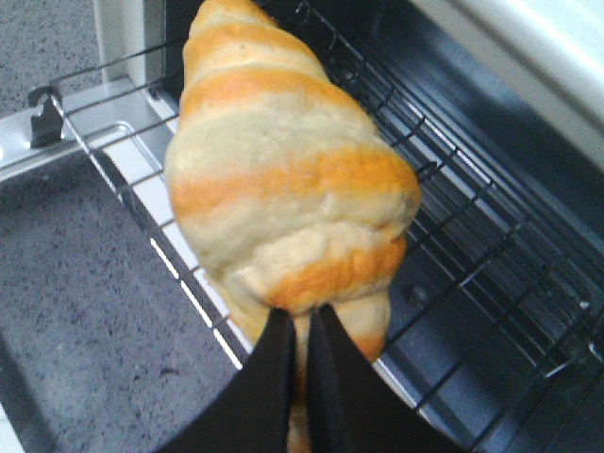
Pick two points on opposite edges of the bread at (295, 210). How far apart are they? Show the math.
True size ≈ 9.4 cm
Endpoints: (185, 73), (387, 325)
Apparent size = √((387 - 185)² + (325 - 73)²) = 323 px
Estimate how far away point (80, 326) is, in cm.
23.7
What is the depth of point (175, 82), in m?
0.264
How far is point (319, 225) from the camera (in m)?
0.106
